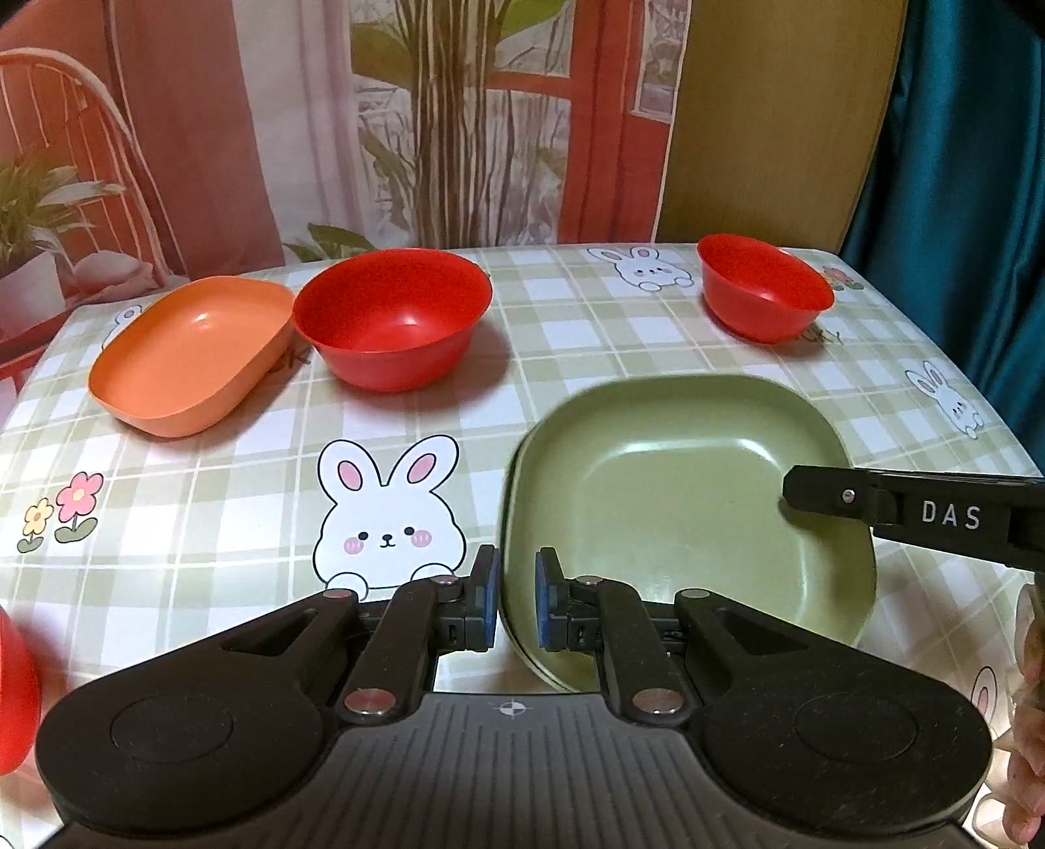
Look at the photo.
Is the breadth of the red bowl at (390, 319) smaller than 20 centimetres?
Yes.
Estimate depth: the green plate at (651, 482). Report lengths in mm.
204 millimetres.
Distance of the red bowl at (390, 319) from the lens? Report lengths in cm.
31.7 centimetres.
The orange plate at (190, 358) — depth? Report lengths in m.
0.297 metres.
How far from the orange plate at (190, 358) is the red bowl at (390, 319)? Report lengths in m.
0.157 metres.
